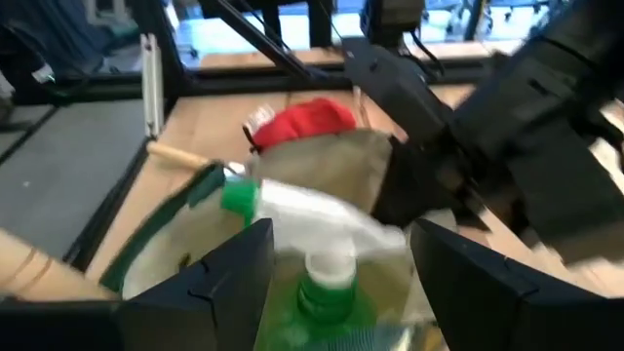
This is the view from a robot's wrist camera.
Q1. Need the left-right offset of the wooden handle at <185, 159> wrt the fingertips.
(A) right 184 millimetres (B) left 184 millimetres
A1. (B)

Q2. camera to the wooden handle at <185, 159> distance pls
(A) 96 millimetres (B) 46 millimetres (C) 199 millimetres (D) 411 millimetres
A2. (D)

